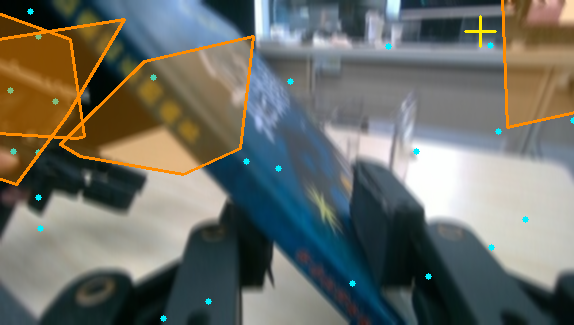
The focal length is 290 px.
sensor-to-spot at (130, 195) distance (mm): 272
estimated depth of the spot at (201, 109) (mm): 62
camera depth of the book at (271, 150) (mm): 78
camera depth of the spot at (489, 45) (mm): 1487
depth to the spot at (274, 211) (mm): 67
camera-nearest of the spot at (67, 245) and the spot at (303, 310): spot at (303, 310)
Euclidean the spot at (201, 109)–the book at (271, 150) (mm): 23
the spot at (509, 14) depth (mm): 1599
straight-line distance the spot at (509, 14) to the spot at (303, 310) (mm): 2039
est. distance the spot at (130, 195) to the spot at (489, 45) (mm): 1811
